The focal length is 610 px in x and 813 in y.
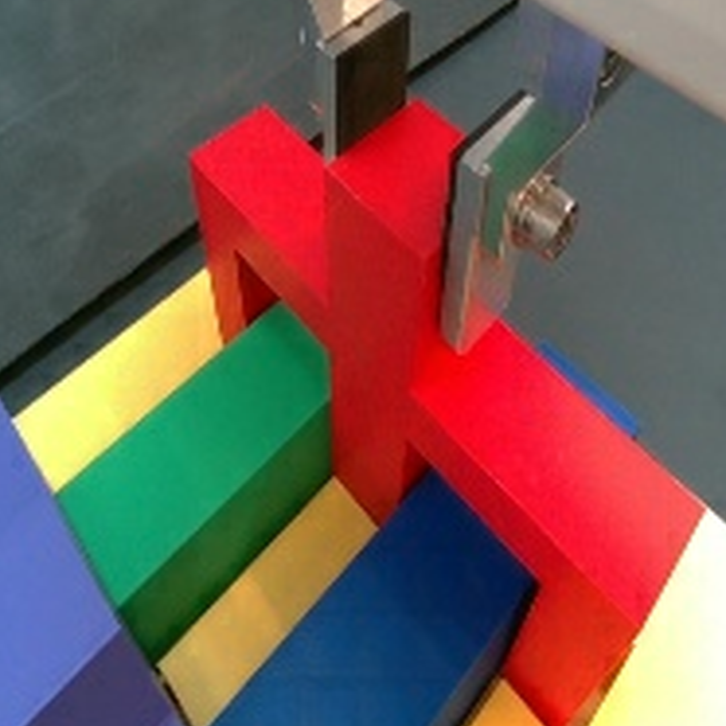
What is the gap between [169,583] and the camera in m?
0.170

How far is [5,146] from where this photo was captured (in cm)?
30.6

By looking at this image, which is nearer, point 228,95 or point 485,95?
point 228,95

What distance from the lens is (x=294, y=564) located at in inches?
7.61

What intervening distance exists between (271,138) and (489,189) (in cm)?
10.5

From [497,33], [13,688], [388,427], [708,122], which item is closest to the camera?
[13,688]

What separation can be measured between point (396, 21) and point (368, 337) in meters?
0.055

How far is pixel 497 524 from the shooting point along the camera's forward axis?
14.5 cm

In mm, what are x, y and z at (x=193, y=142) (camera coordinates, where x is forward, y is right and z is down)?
(349, -96, -93)

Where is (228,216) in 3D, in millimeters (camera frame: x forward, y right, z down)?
(186, -41, -33)

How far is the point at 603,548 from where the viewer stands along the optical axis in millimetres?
130

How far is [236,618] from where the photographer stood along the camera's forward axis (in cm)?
18.5

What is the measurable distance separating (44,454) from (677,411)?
0.877 ft

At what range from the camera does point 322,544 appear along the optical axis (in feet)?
0.644

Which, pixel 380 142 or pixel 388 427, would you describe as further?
pixel 388 427

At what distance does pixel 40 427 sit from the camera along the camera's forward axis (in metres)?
0.225

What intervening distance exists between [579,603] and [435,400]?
47mm

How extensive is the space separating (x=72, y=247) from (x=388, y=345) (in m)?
0.236

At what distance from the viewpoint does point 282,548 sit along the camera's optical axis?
7.72 inches

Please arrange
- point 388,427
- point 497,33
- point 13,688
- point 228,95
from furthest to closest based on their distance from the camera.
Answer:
1. point 497,33
2. point 228,95
3. point 388,427
4. point 13,688

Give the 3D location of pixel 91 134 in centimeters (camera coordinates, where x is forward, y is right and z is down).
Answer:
(32.4, -14.3, -9.0)

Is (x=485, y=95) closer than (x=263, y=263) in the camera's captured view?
No

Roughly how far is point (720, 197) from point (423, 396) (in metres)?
0.295
